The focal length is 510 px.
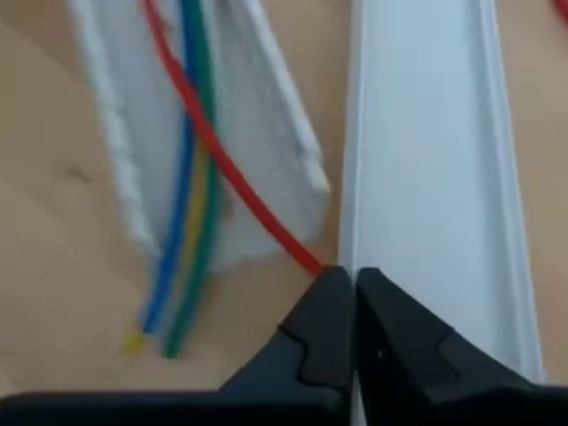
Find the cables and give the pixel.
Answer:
[184,155]

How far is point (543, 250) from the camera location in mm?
177

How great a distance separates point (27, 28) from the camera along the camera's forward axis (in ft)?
0.654

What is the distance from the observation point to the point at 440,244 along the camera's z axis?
0.504ft

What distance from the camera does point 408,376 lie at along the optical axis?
0.063 m

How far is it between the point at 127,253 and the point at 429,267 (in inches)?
3.92

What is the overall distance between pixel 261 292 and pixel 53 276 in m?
0.069

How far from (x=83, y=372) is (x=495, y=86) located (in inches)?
6.68

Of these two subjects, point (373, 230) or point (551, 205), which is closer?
point (373, 230)

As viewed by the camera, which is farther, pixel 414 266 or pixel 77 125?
pixel 77 125

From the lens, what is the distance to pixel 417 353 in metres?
0.067

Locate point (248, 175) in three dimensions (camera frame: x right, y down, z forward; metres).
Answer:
(-0.012, -0.013, 0.177)

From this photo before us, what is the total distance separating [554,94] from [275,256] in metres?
0.132

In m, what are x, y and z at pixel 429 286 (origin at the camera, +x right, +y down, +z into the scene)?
(0.043, 0.021, 0.147)

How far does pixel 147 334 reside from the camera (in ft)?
0.535

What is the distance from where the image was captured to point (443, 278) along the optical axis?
0.149 m

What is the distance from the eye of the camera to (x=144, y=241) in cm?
16.0
